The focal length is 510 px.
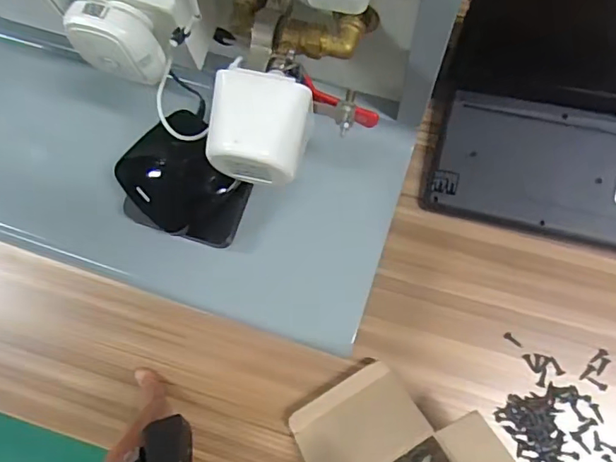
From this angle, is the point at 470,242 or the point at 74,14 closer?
the point at 74,14

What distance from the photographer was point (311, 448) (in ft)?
1.652

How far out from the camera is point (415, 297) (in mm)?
560

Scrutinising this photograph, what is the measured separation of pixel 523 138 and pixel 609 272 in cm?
16.8

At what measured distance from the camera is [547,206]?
1.821 feet

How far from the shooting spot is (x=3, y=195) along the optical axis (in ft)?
2.467

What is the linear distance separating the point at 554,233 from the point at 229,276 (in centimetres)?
35.2

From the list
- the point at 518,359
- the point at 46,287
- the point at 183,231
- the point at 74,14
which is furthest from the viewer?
the point at 46,287

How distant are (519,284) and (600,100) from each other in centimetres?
22.0

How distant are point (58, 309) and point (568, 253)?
0.576 meters

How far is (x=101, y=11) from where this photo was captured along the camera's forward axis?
0.358 m

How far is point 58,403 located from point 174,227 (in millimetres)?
253

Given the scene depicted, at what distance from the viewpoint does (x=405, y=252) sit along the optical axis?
0.565 metres

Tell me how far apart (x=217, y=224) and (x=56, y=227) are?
43.4 cm

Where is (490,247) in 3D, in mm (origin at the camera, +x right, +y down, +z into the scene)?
(201, 18, 561)

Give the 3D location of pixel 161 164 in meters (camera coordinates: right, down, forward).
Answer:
(-0.147, -0.067, 0.513)

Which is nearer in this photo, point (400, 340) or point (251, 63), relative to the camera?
point (251, 63)

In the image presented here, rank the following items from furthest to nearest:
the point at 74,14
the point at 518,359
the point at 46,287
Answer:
the point at 46,287
the point at 518,359
the point at 74,14

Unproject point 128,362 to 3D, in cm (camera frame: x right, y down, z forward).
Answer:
(-20.0, 14.7, 56.7)

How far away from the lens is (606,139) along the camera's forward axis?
55.1 cm

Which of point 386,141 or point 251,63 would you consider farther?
point 386,141

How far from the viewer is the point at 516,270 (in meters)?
0.555

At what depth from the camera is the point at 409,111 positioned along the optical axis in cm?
47.9
